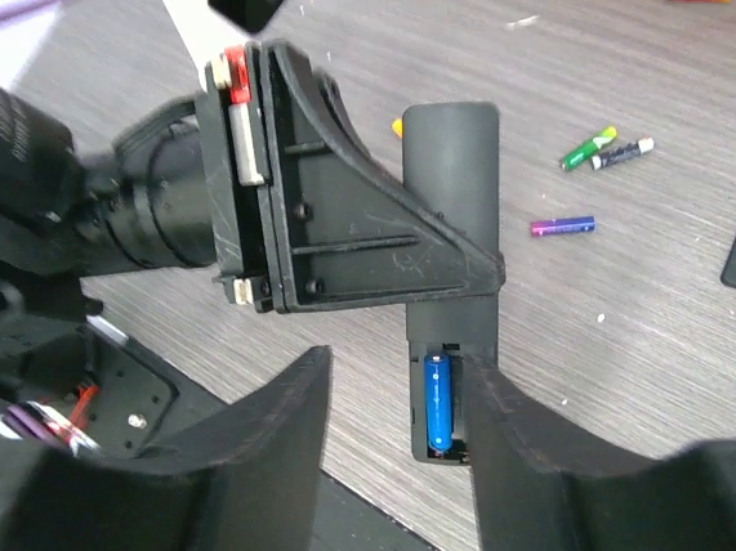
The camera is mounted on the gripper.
Compute the distance along the gripper's forward axis from the finger tips to the blue battery located at x=437, y=362.
A: 8 centimeters
B: 3 centimeters
C: 12 centimeters
D: 5 centimeters
B: 3 centimeters
how far forward along the approach axis is the purple-and-blue battery located at x=563, y=225 relative to the finger tips
A: 18 centimeters
B: 88 centimeters
C: 194 centimeters
D: 40 centimeters
A: 18 centimeters
Sideways, where's the purple-and-blue battery located at x=563, y=225 compared to the fingertips?
A: left by 11 centimeters
B: right by 11 centimeters
B: right by 11 centimeters
On which side, left or right, of the fingers is the blue battery located at x=437, y=362?
A: left
B: right
B: right
